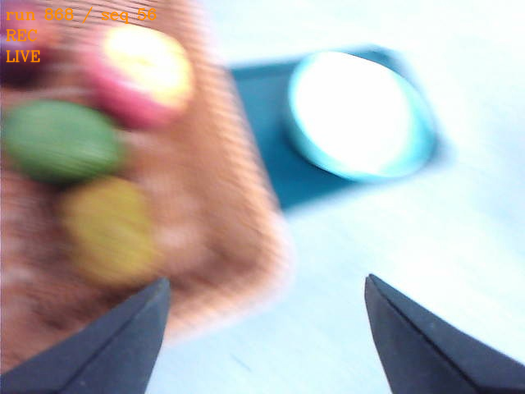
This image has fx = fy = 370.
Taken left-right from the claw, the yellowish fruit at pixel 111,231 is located 9.8 centimeters left.
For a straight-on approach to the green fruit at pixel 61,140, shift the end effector 13.2 centimeters left and 2.2 centimeters up.
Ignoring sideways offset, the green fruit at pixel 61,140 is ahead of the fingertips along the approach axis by 12.8 centimeters.
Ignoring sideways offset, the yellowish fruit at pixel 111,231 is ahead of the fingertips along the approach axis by 10.3 centimeters.
